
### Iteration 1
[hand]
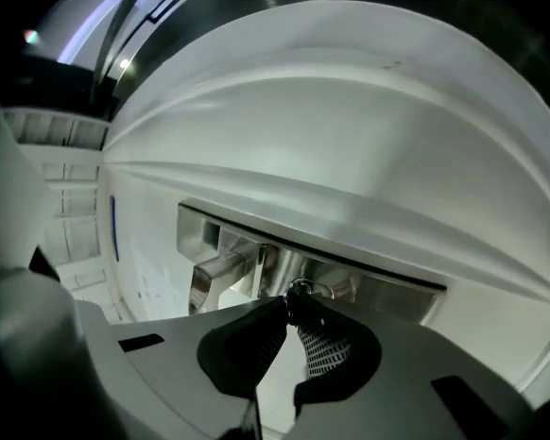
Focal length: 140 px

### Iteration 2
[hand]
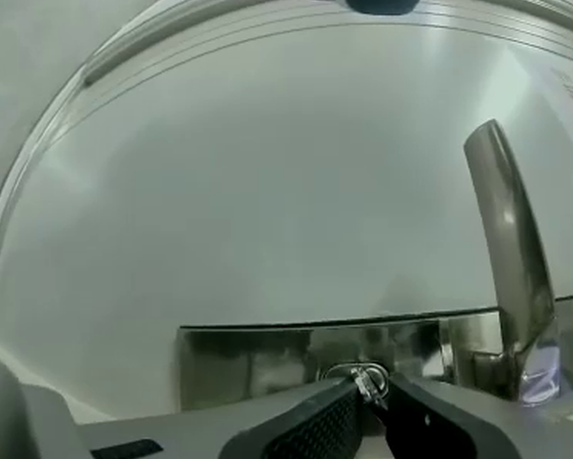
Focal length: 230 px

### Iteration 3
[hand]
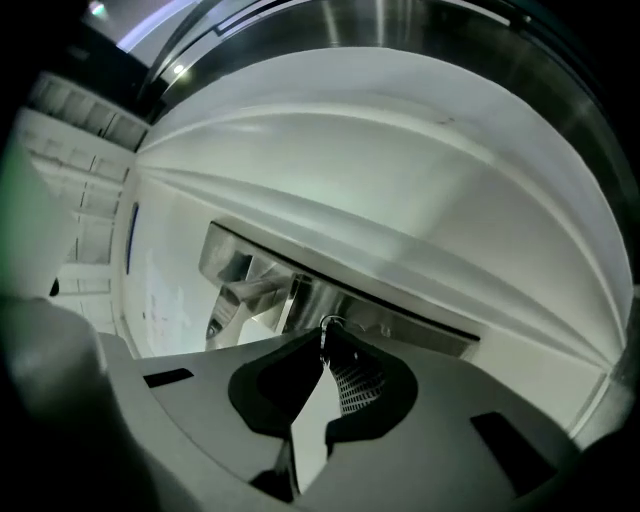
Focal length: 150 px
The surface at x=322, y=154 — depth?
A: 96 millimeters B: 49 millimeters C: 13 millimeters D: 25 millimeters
A

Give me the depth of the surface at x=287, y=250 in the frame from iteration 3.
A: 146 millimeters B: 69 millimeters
A

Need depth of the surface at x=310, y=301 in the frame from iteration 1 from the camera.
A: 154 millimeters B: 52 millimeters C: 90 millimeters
C

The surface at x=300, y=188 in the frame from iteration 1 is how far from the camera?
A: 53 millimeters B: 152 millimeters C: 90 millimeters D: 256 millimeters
C

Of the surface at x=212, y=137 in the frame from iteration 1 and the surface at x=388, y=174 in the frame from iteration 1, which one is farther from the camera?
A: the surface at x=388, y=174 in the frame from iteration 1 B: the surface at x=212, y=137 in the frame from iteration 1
B

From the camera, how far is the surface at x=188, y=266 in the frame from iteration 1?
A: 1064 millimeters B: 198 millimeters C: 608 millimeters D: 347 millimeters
B

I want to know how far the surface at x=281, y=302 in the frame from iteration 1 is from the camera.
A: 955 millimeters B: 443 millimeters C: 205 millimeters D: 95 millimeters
D

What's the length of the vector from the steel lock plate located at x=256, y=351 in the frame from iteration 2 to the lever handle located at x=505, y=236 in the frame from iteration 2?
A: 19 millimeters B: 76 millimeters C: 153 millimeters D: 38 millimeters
C

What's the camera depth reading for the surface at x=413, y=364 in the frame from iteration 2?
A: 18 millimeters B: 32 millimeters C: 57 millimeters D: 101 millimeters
D

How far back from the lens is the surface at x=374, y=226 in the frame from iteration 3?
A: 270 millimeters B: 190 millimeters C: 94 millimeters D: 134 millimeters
C

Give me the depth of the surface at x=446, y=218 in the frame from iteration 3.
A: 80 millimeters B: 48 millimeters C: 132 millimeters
A

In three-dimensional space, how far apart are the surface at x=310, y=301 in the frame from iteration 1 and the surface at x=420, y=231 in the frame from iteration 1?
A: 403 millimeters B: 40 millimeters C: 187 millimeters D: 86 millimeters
D

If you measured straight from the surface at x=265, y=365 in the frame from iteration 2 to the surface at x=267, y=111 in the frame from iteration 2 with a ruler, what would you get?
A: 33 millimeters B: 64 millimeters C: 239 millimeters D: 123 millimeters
C

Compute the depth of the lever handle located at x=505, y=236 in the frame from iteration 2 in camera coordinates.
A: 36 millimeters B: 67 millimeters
B

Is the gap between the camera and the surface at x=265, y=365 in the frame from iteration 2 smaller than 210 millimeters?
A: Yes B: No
A

